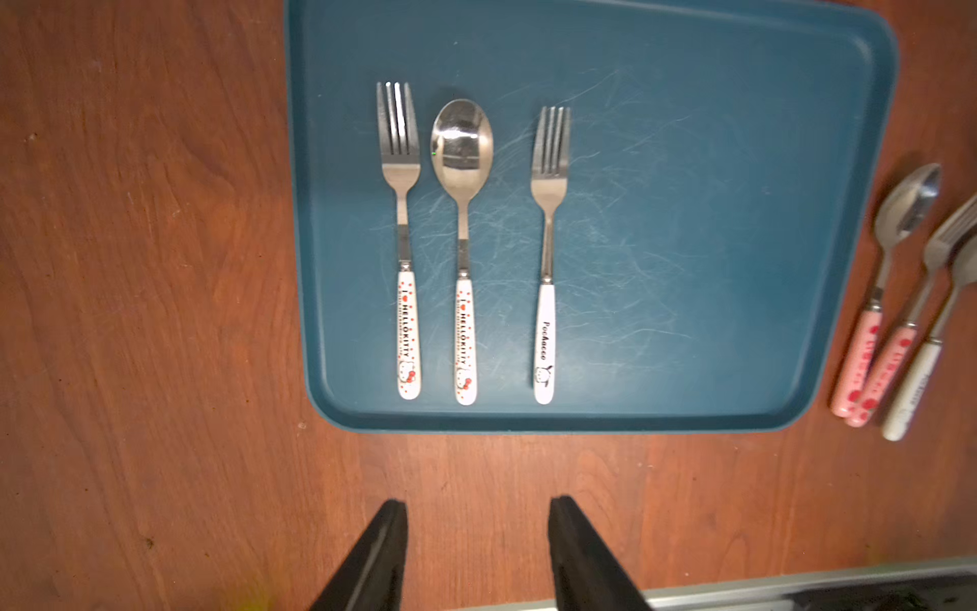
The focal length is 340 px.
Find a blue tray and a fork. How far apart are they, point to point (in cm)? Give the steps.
Blue tray: pixel (727, 100), depth: about 22.2 cm
Fork: pixel (395, 103), depth: about 20.4 cm
Difference across the image: about 21.2 cm
Depth difference = 22.2 - 20.4 = 1.8 cm
Distance = sqrt(difference across the image^2 + depth difference^2) = sqrt(21.2^2 + 1.8^2) = 21.3 cm
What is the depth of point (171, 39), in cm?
19.3
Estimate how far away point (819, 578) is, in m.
0.32
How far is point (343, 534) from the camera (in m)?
0.27
